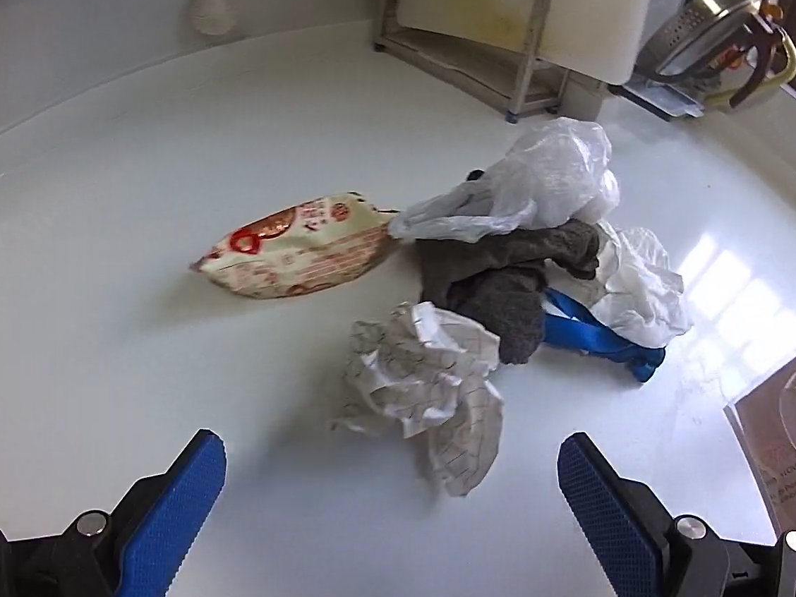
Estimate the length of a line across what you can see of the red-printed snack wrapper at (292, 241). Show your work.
Physical size ≈ 4.4 cm
Endpoints: (282, 210), (310, 292)
Size in pixels = √((310 - 282)² + (292 - 210)²) = 87 px
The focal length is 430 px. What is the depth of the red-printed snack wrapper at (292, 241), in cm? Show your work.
Depth = focal length × physical size / size in pixels = 430 × 4.4 / 87 = 21.7 cm
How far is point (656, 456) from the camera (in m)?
0.176
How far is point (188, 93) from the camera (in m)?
0.353
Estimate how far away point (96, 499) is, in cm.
13.8
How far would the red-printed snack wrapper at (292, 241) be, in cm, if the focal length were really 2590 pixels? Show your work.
Depth = focal length × physical size / size in pixels = 2590 × 4.4 / 87 = 131.0 cm
